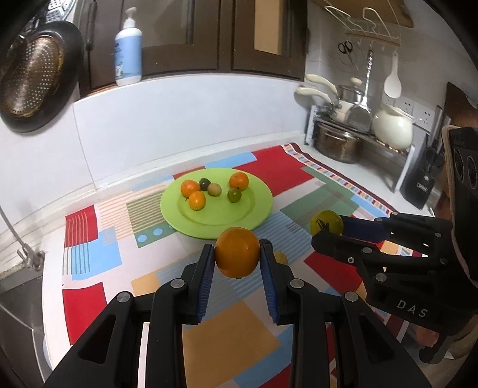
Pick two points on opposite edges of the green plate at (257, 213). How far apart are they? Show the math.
Real size ≈ 21.8 cm
Opposite edges: (162, 216), (269, 188)
Apparent size = √((269 - 162)² + (216 - 188)²) = 111 px
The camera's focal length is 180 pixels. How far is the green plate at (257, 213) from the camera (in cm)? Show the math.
Depth = focal length × real size / apparent size = 180 × 21.8 / 111 = 35.4 cm
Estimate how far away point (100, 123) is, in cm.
26.7
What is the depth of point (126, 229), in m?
0.300
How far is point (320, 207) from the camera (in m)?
0.367
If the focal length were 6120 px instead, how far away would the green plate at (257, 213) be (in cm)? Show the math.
Depth = focal length × real size / apparent size = 6120 × 21.8 / 111 = 1201.9 cm
